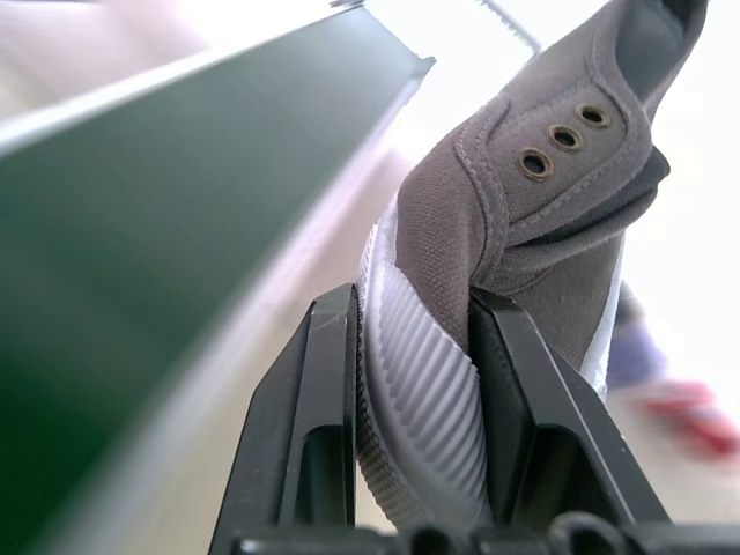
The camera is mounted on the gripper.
A string stretched from the spot at (515, 185) to the spot at (601, 330) would measure 4 centimeters.
A string stretched from the spot at (574, 320) to the spot at (540, 368) would measure 5 centimeters.
A string stretched from the spot at (353, 465) to the spot at (470, 302) would measure 4 centimeters.
